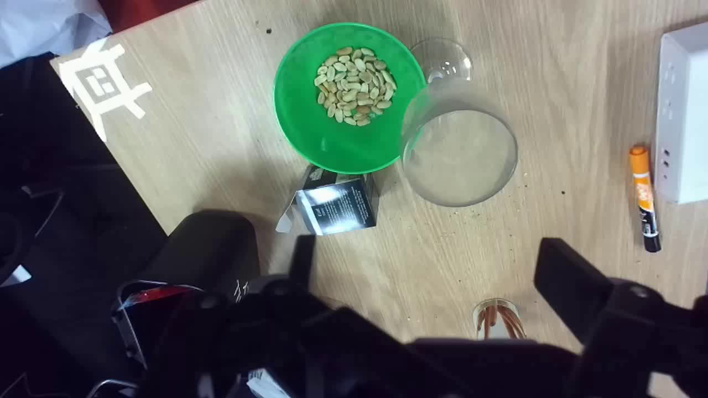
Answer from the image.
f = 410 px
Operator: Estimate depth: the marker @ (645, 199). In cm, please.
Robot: 49 centimetres
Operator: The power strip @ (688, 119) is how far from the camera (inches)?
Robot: 16 inches
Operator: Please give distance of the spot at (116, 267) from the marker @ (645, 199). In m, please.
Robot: 1.90 metres
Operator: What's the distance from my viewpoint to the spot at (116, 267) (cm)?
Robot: 176 centimetres
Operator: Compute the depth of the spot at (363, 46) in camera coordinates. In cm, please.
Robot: 46 centimetres
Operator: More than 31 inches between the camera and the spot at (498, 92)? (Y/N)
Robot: N
